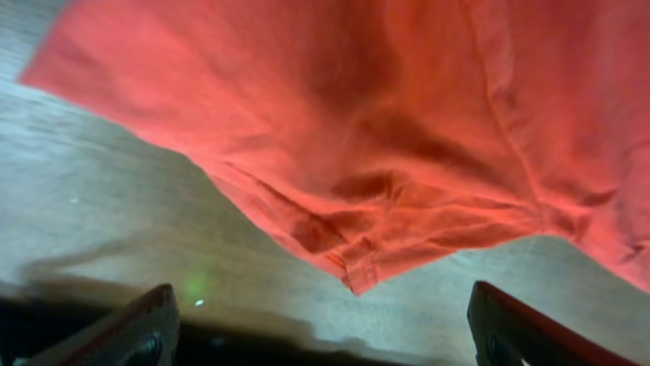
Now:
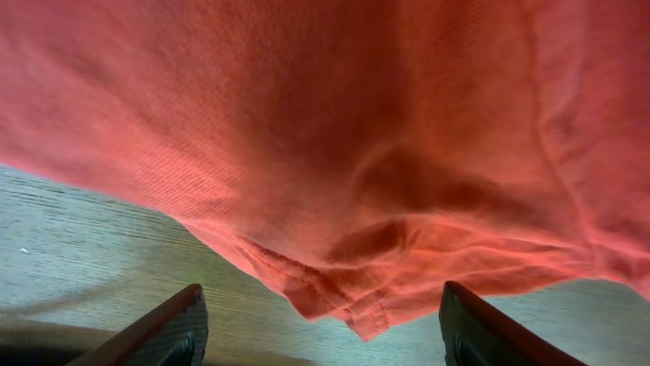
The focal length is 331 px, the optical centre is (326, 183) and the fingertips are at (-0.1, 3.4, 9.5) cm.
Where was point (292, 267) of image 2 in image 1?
[299, 212]
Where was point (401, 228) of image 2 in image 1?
[388, 180]
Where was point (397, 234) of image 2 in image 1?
[384, 184]
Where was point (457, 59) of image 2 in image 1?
[424, 38]
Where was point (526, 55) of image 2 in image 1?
[470, 36]
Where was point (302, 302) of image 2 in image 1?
[307, 242]
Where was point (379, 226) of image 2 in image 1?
[370, 175]
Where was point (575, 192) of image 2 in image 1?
[523, 156]
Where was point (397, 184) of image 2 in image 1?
[384, 137]
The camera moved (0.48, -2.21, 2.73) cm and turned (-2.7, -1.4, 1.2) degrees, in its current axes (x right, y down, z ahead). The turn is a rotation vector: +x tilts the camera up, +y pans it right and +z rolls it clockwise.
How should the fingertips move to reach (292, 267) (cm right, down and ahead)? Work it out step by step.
In image 1: (299, 212)
Lens distortion: small
With the camera's turn undone = (299, 212) rotated by (2.7, 1.4, -1.2) degrees = (308, 197)
Disparity in y = 197 − 267 = -70 px
Pixels from centre = 197 − 183 = 14 px
Depth = (focal length × move down − pixels from centre × move ahead) / disparity = (331 × (-2.21) − 14 × 2.73) / (-70) = (-731.51 − 38.22) / (-70) = -769.73 / (-70) = 11.0 cm
Right of the camera = (x − centre x) × depth / focal length = (292 − 326) × 11.0 / 331 = -1.1 cm
Down from the camera = (y − centre y) × depth / focal length = (267 − 183) × 11.0 / 331 = 2.8 cm
From the fingertips = (right, down, depth) − fingertips = (-1.1, 2.8, 11.0) − (-0.1, 3.4, 9.5) = (-1.0, -0.6, 1.5) cm
If I closed now, would that point be between the fingertips? no
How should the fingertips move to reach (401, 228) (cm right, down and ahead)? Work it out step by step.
In image 1: (388, 180)
Lens distortion: small
With the camera's turn undone = (388, 180) rotated by (2.7, 1.4, -1.2) degrees = (396, 163)
Disparity in y = 163 − 228 = -65 px
Pixels from centre = 163 − 183 = -20 px
Depth = (focal length × move down − pixels from centre × move ahead) / disparity = (331 × (-2.21) − (-20) × 2.73) / (-65) = (-731.51 − (-54.6)) / (-65) = -676.91 / (-65) = 10.4 cm
Right of the camera = (x − centre x) × depth / focal length = (401 − 326) × 10.4 / 331 = 2.4 cm
Down from the camera = (y − centre y) × depth / focal length = (228 − 183) × 10.4 / 331 = 1.4 cm
From the fingertips = (right, down, depth) − fingertips = (2.4, 1.4, 10.4) − (-0.1, 3.4, 9.5) = (2.5, -2.0, 0.9) cm
If I closed now, would that point be between the fingertips? no
